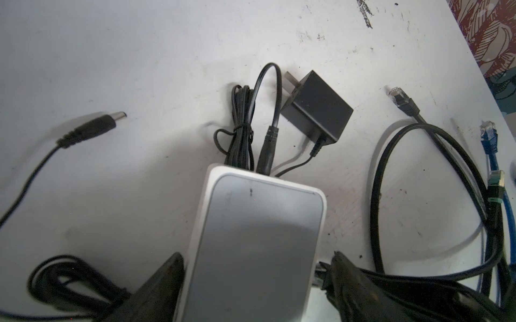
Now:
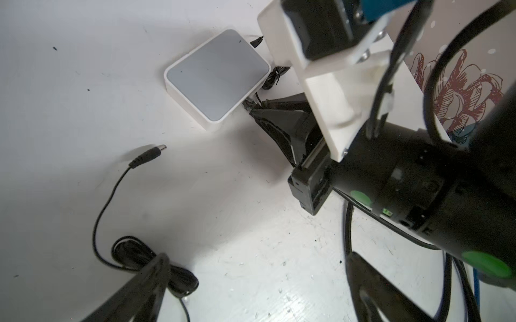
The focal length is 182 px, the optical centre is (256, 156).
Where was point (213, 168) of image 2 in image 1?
[180, 150]
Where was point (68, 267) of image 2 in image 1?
out of view
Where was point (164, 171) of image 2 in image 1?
[98, 162]
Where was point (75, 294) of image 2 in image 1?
out of view
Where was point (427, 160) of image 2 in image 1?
moved
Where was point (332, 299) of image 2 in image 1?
hidden
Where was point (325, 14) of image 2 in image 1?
moved
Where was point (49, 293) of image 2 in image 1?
out of view
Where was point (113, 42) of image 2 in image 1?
out of view
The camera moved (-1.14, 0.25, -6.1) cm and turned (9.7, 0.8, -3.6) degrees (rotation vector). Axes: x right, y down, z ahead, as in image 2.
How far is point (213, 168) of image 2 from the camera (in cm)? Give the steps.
Same point in image 1: (180, 150)
Lens distortion: small
Without the rotation = (180, 150) rotated by (-9.7, -0.8, 3.6) degrees = (176, 176)
Parallax in x = 176 - 213 = -37 px
Pixels from centre = 176 - 256 = -80 px
Depth = (focal length * move right - pixels from centre * move ahead) / parallax = (182 * (-1.14) - (-80) * (-6.1)) / (-37) = (-207.48 - 488) / (-37) = -695.48 / (-37) = 18.8 cm
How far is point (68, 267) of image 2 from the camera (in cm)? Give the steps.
Same point in image 1: out of view, so can't triangulate
Depth ≈ 12.2 cm
